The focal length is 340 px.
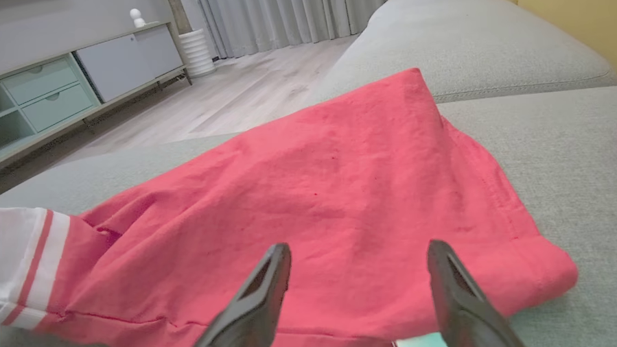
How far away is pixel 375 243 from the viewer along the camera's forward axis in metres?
0.18

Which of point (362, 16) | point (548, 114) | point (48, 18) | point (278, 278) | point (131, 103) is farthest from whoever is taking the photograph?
point (362, 16)

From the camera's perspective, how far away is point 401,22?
1038mm

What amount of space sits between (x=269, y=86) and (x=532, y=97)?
2.17m

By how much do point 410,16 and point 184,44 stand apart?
102.72 inches

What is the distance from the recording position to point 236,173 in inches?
8.84

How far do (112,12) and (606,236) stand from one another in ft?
11.21

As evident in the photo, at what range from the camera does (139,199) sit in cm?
24.7

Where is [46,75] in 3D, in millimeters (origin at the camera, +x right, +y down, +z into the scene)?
(-1395, -513, 2045)

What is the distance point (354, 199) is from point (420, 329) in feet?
0.30

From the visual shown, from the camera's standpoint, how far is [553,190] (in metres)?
0.20

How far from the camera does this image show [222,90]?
8.663ft

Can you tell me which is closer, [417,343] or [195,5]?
[417,343]

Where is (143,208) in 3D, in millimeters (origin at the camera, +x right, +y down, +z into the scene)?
(-111, 24, 243)

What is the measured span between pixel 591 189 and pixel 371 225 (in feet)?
0.47

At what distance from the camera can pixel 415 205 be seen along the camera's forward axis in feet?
0.67

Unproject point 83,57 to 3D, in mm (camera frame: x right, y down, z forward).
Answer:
(-1309, -665, 2243)

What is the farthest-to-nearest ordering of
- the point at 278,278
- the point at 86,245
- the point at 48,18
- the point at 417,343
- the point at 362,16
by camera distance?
the point at 362,16 > the point at 48,18 > the point at 86,245 > the point at 417,343 > the point at 278,278

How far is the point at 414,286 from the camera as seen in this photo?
15.6cm

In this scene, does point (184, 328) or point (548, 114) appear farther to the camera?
point (548, 114)

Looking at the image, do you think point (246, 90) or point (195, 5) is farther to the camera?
point (195, 5)

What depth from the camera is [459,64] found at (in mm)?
584

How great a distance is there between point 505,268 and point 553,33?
27.98 inches
